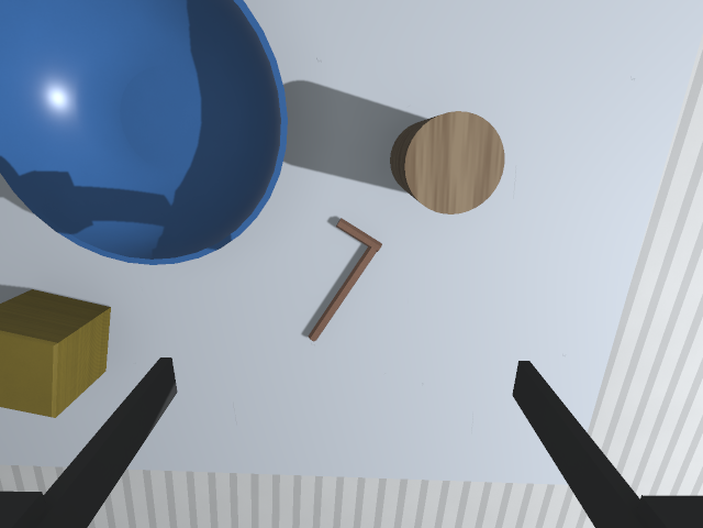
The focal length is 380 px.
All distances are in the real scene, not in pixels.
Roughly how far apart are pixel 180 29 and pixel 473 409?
29.4cm

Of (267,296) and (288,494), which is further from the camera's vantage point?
(288,494)

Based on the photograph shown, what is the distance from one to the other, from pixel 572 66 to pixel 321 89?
0.14 m

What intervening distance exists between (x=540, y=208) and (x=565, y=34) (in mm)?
92

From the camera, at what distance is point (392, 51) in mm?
202

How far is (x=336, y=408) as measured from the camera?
270 mm

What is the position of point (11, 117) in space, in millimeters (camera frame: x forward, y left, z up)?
(181, 163, 70)

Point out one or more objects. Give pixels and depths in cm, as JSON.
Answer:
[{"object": "cylinder", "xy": [448, 162], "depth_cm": 16.0}, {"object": "bowl", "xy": [141, 122], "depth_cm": 20.9}, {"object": "block", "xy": [49, 351], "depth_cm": 20.0}, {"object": "hex key", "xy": [352, 276], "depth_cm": 23.5}]

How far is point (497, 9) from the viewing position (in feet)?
0.65

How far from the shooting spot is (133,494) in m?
0.29

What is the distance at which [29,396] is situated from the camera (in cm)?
20.8

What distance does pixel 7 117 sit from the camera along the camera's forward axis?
0.18 metres

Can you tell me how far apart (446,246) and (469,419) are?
0.433ft

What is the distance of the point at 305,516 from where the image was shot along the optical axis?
0.30 meters

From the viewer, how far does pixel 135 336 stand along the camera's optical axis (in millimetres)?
252

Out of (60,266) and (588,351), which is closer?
(60,266)

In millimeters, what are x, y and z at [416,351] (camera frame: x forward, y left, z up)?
(257, -44, -59)

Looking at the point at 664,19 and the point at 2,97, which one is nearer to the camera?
the point at 2,97
